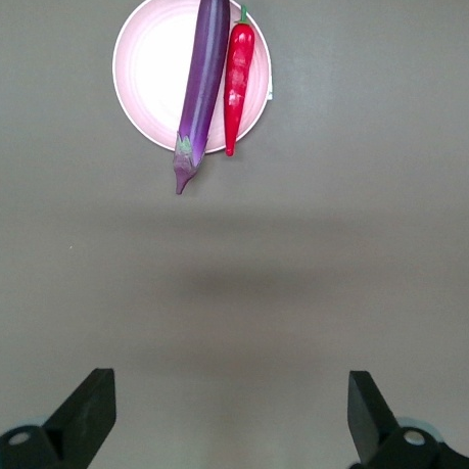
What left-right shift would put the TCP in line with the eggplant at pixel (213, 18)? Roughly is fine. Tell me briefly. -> Roughly 4 cm left.
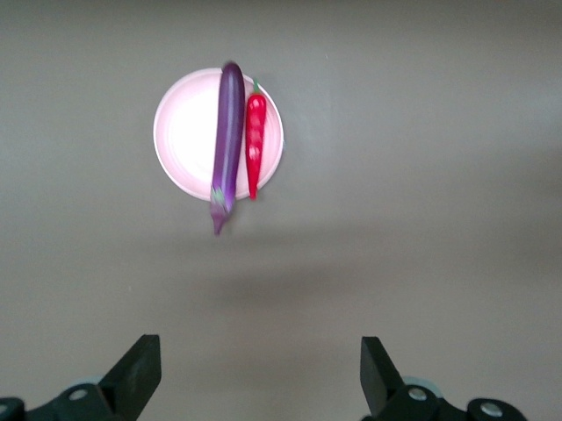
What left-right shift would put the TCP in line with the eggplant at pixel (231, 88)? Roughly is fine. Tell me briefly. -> Roughly 6 cm left.
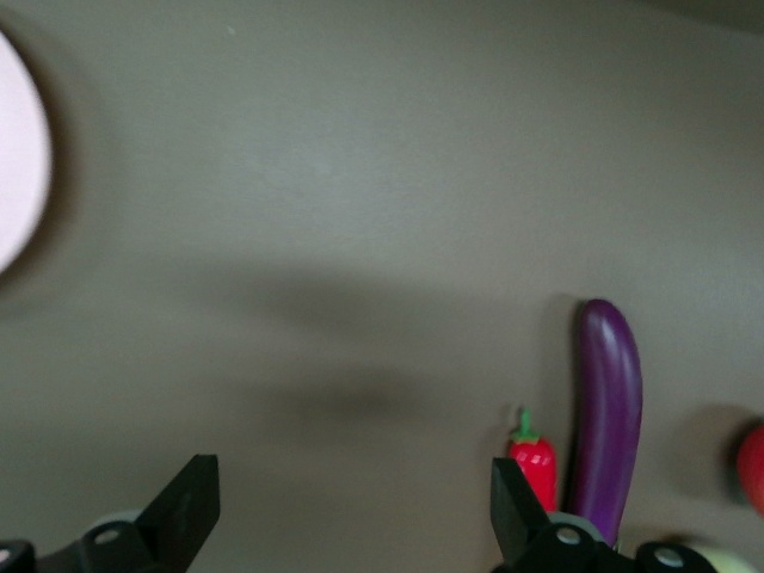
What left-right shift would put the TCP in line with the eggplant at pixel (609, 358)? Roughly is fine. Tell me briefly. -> Roughly 16 cm right.
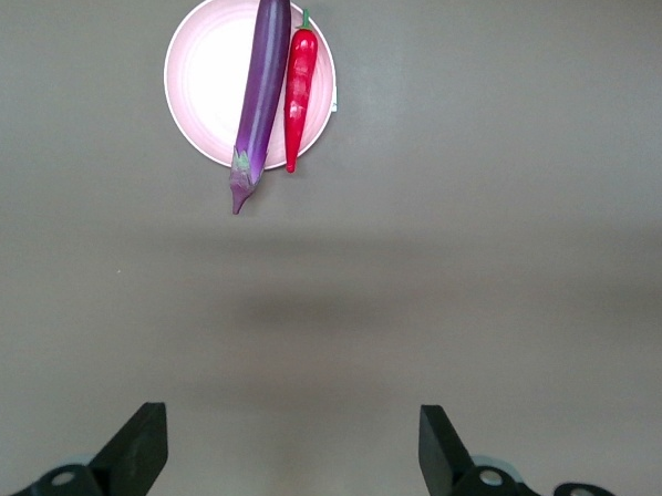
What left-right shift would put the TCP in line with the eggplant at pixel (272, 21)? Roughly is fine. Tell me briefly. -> Roughly 4 cm left.
